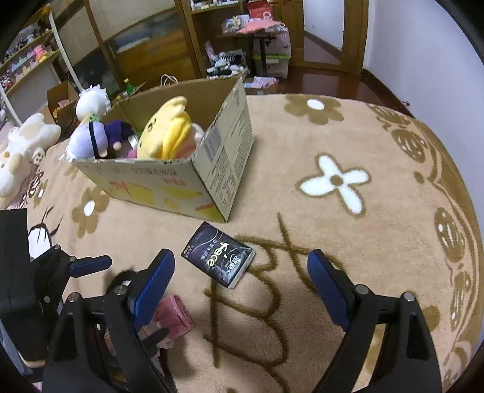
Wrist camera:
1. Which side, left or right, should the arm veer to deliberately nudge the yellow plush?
left
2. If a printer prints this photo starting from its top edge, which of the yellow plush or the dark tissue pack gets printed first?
the yellow plush
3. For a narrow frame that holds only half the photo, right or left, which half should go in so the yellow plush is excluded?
right
